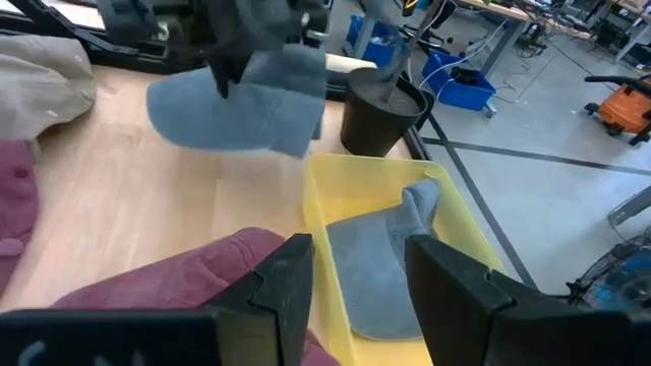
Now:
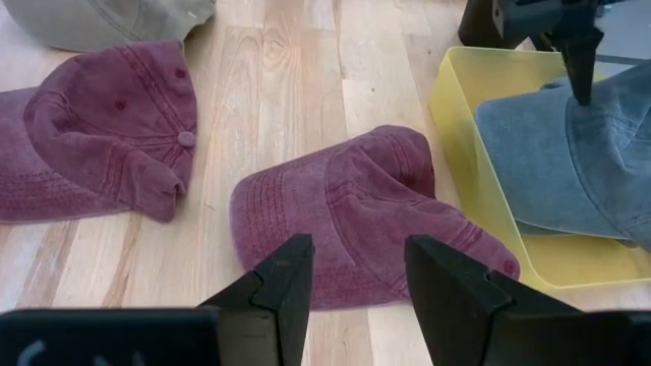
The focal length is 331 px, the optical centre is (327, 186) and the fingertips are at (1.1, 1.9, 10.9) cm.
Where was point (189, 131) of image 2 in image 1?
[17, 238]
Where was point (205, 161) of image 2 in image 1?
[34, 270]
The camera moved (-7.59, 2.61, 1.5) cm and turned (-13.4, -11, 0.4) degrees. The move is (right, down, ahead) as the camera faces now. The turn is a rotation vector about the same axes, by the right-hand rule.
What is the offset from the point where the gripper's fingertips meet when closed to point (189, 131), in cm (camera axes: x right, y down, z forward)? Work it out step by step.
Match in image 1: (17, 238)
Lens distortion: small
With the camera's turn undone = (17, 238) rotated by (13.4, 11, -0.4) degrees = (121, 160)
Shift in x = 121 - 189 = -68 px
Pixels from centre = 121 - 327 = -206 px
Depth = (focal length * move right - pixels from centre * move ahead) / shift = (331 * (-7.59) - (-206) * 1.5) / (-68) = (-2512.29 - (-309)) / (-68) = -2203.29 / (-68) = 32.4 cm
Right of the camera = (x - centre x) * depth / focal length = (189 - 327) * 32.4 / 331 = -13.5 cm
Down from the camera = (y - centre y) * depth / focal length = (131 - 186) * 32.4 / 331 = -5.4 cm
From the fingertips = (right, down, depth) - fingertips = (-13.5, -5.4, 32.4) - (1.1, 1.9, 10.9) = (-14.6, -7.3, 21.5) cm
Would closing now pinch that exact spot? no
